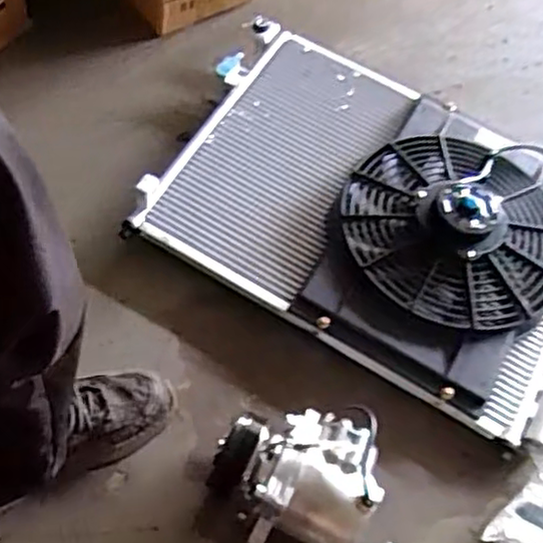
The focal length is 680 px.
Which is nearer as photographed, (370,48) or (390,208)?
(390,208)

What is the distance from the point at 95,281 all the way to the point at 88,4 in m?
0.450

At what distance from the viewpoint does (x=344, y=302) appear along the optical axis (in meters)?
0.830

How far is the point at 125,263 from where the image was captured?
2.852 feet

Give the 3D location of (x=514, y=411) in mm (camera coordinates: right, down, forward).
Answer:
(272, 161, 826)

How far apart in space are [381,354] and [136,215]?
0.345m

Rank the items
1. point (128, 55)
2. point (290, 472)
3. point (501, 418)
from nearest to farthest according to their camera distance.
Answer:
point (290, 472) → point (501, 418) → point (128, 55)

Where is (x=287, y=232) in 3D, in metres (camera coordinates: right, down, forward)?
(0.015, -0.048, 0.874)

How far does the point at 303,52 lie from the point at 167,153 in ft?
0.860

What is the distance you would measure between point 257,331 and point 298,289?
0.239 feet

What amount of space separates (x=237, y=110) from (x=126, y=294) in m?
0.309

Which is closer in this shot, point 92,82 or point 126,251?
point 126,251

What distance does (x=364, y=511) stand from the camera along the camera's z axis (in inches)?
26.61

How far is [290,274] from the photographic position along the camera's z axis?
849 millimetres

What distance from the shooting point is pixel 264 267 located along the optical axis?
857 millimetres

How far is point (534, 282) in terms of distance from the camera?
2.832 feet

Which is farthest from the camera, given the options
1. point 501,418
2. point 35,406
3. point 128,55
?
point 128,55

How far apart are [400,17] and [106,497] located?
89.2 centimetres

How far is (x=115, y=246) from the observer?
2.841 feet

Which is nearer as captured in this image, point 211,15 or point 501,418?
point 501,418

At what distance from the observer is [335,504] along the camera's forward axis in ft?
2.233

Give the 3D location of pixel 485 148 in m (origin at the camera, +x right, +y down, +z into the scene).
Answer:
(0.278, -0.163, 0.959)

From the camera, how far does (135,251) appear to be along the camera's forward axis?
0.869 metres
